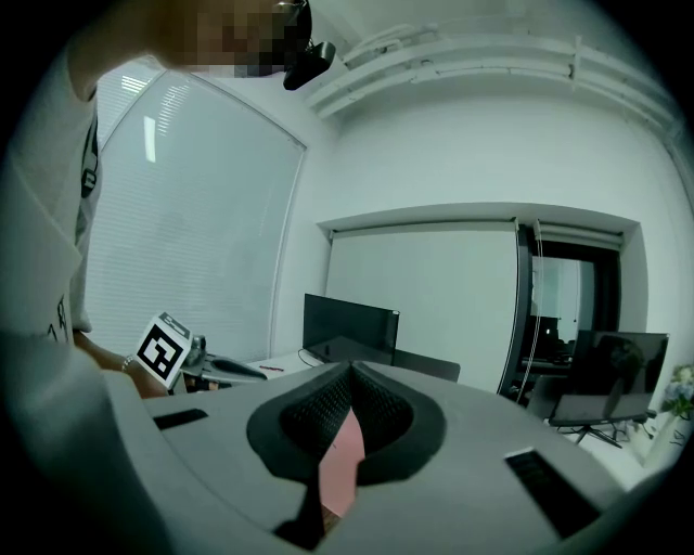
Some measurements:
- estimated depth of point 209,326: 76 centimetres
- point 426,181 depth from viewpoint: 86 centimetres
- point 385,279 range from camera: 110 centimetres
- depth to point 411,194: 90 centimetres
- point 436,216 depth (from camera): 91 centimetres
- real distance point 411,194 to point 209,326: 144 centimetres
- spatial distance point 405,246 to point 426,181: 44 centimetres
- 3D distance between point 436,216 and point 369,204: 45 centimetres
